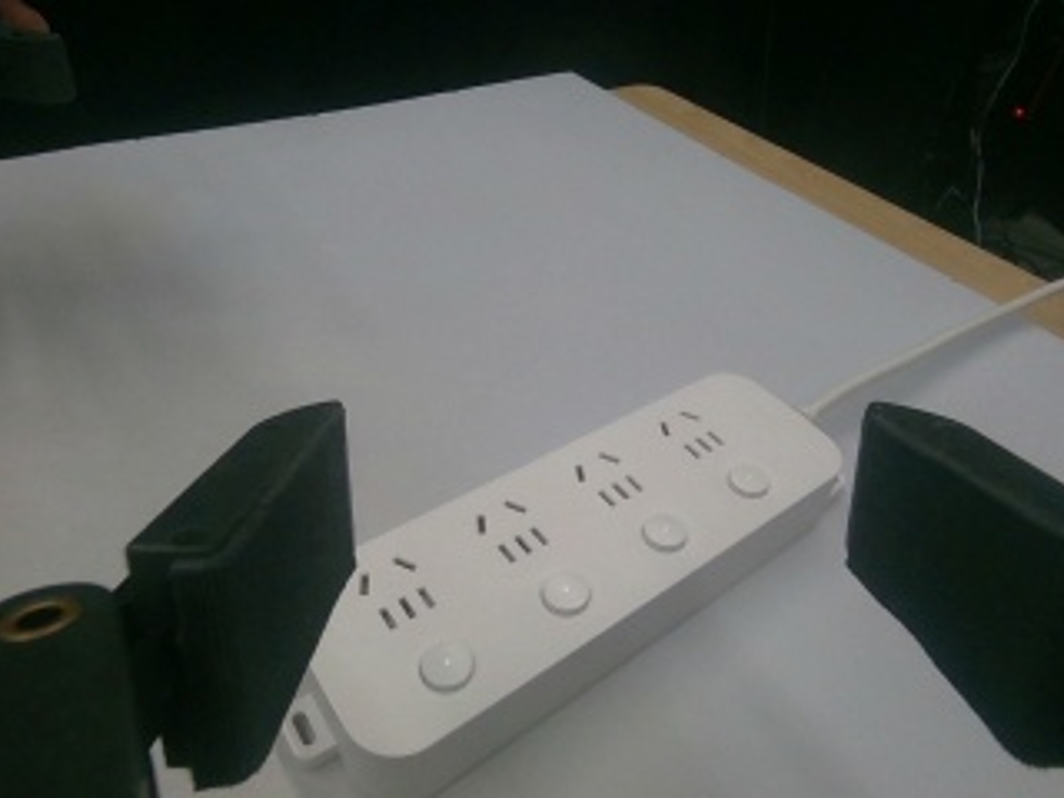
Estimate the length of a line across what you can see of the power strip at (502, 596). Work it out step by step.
Physical size ~ 21.6 cm
Opposite edges: (283, 749), (780, 403)
Size in the image = sqrt((780 - 283)**2 + (749 - 403)**2) = 606 px
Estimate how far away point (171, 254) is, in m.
0.403
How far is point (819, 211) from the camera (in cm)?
49.9
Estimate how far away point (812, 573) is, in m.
0.271
